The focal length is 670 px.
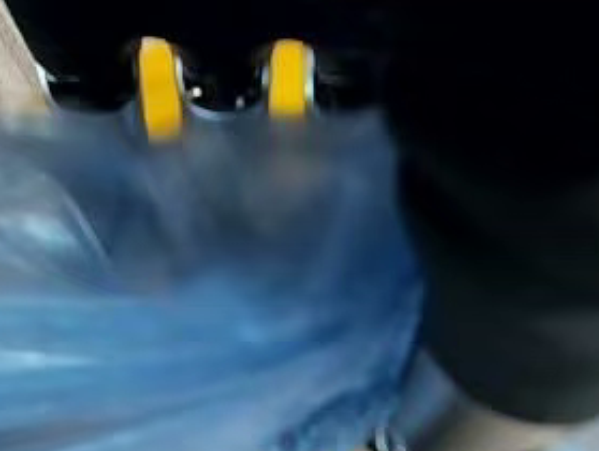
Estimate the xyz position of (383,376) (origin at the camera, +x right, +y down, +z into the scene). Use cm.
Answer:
(1.4, 2.5, 10.8)

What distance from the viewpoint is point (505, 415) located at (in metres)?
0.078

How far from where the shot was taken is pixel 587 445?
15.5 centimetres

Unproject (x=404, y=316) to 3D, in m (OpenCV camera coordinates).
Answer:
(0.017, 0.015, 0.108)

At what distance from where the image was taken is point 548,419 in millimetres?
77

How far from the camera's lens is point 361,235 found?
0.371 ft

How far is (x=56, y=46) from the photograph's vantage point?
0.320ft

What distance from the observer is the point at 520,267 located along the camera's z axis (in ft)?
0.218

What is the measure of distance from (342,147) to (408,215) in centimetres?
5.0

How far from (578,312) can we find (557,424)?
1.8cm

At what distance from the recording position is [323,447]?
0.110 m

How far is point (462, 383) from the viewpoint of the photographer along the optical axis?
7.8 cm

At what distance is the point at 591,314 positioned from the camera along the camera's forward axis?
0.223 ft

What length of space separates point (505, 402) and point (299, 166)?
60 millimetres

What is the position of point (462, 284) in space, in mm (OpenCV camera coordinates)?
(17, 6, 70)
